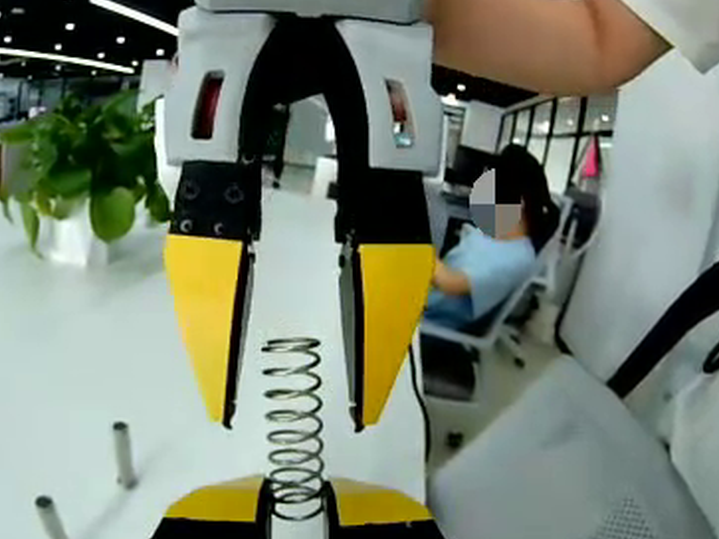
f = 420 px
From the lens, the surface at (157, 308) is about 52.4 centimeters away.
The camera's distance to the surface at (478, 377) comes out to 127.0 centimeters.
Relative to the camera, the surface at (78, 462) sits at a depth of 24.5 centimeters.
